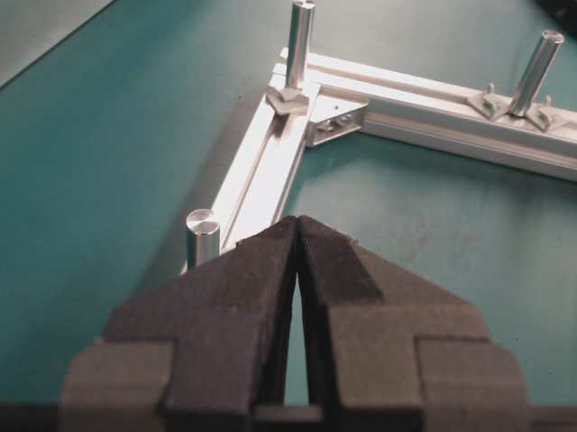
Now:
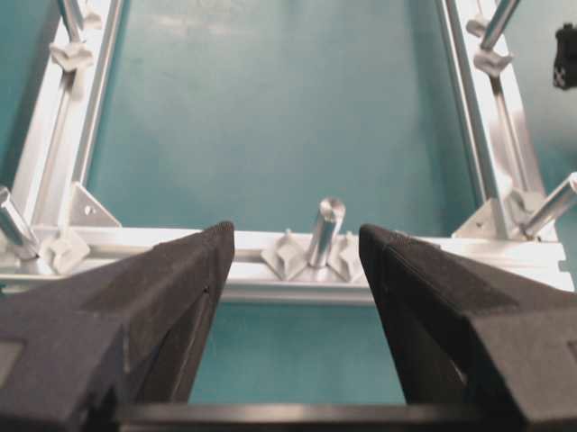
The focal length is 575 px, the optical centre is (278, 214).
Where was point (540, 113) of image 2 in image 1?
out of view
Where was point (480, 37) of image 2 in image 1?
out of view
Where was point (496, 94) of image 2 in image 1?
out of view
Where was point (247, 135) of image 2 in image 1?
out of view
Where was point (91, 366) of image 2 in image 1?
on the gripper
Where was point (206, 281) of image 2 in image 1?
on the gripper
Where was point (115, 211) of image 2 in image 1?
out of view
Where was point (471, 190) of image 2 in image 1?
out of view
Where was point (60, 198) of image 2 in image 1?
out of view
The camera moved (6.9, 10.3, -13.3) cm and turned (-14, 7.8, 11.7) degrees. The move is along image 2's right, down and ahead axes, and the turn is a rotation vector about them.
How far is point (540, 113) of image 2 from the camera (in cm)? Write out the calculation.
Same point in image 1: out of view, so can't triangulate
Estimated depth ≈ 40.1 cm
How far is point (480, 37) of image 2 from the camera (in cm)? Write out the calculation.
Same point in image 1: out of view, so can't triangulate
Estimated depth ≈ 39.6 cm
